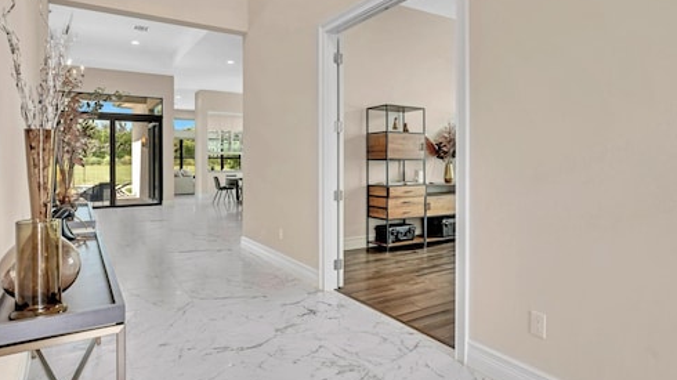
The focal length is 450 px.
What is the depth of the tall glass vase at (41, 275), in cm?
137.6
